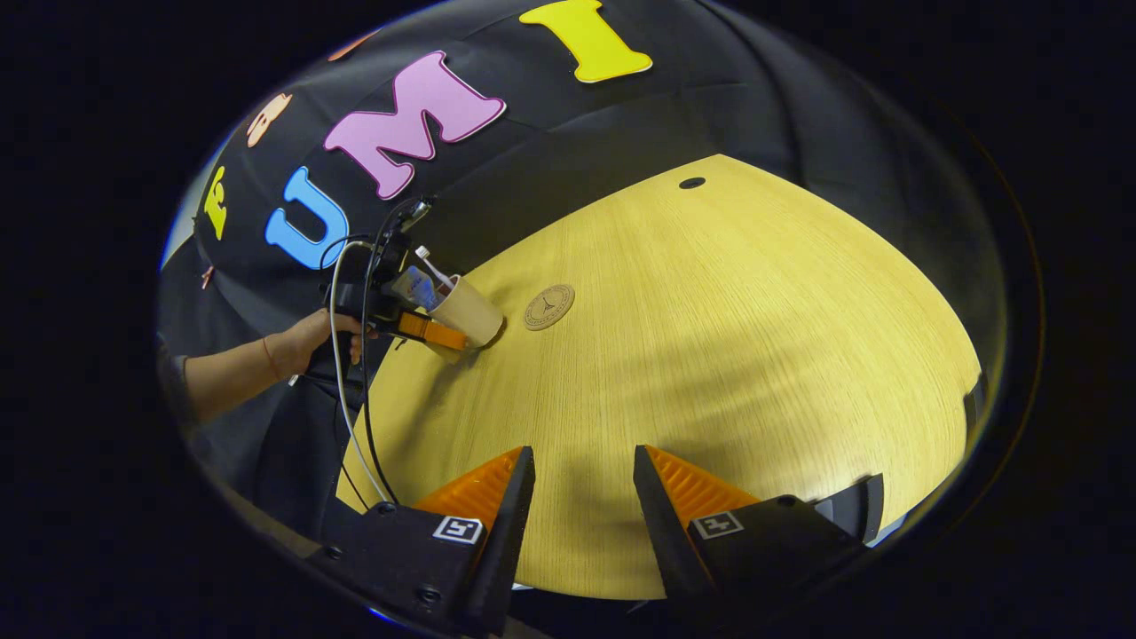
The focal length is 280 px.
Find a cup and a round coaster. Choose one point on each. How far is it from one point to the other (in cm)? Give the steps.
Cup: at (469, 311), depth: about 37.9 cm
Round coaster: at (548, 307), depth: about 39.9 cm
Difference in the image plane: about 11.1 cm
Depth difference = 39.9 - 37.9 = 2.0 cm
Straight-line distance = sqrt(difference in the image plane^2 + depth difference^2) = sqrt(11.1^2 + 2.0^2) = 11.3 cm
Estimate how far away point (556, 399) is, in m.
0.280
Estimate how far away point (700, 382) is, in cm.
20.4
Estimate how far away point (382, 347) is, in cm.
94.2
